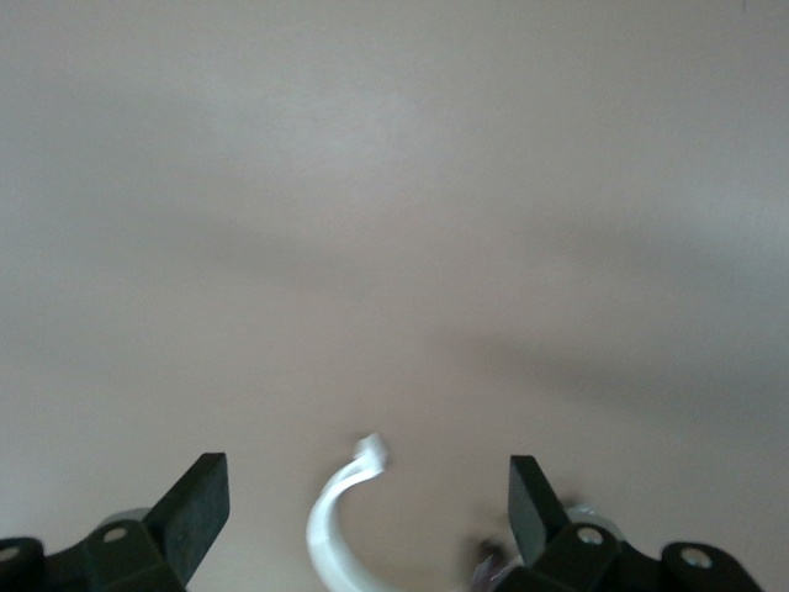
### Figure out the distance from the fingertips to the curved white clip at 338,567. Use mm.
340 mm

